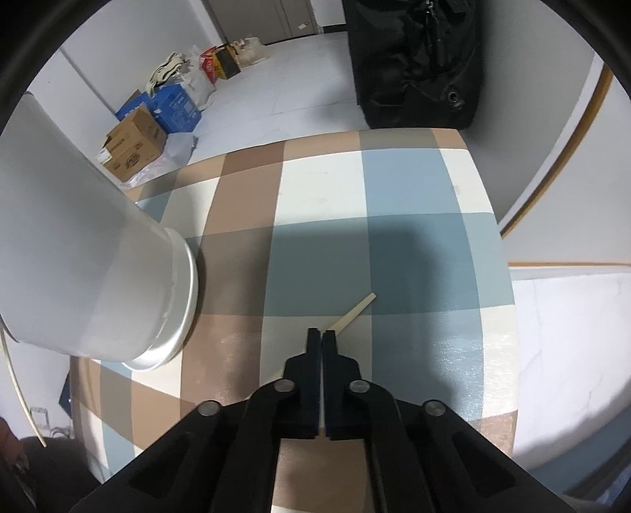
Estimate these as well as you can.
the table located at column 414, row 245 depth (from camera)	13.6 centimetres
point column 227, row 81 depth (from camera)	113.7 centimetres
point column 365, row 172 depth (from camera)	16.2 centimetres
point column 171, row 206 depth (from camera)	19.2 centimetres
